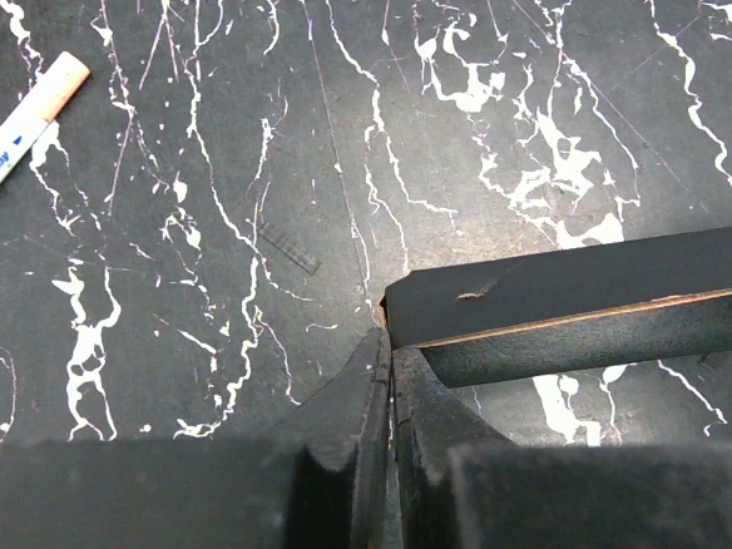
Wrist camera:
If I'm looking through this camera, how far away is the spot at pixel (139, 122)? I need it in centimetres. 24.7 cm.
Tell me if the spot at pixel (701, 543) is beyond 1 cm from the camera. yes
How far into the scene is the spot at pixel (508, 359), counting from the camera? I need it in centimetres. That's 14.4 cm.
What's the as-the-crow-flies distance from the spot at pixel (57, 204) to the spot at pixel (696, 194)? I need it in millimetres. The distance is about 275 mm.
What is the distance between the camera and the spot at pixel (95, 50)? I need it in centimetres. It's about 25.3 cm away.
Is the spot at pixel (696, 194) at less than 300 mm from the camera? yes
